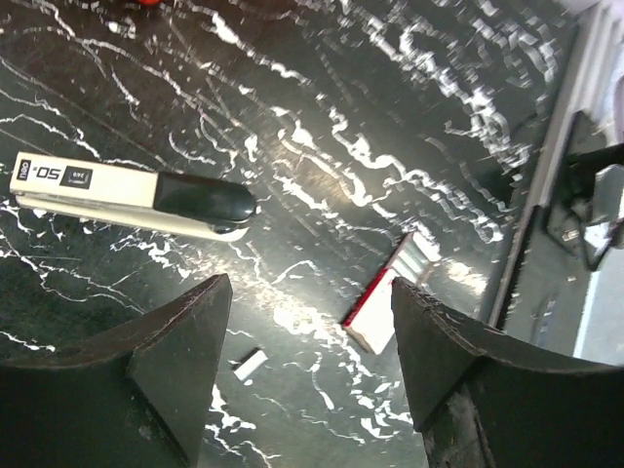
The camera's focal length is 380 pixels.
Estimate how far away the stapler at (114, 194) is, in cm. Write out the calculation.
Physical size ≈ 14.2 cm
Endpoints: (11, 179), (253, 215)
Size in the image = √((253 − 11)² + (215 − 179)²) = 245 px
Depth = focal length × physical size / size in the image = 380 × 14.2 / 245 = 22.0 cm
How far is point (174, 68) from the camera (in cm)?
29.9
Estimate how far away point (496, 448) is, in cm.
6.8
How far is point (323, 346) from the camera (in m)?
0.325
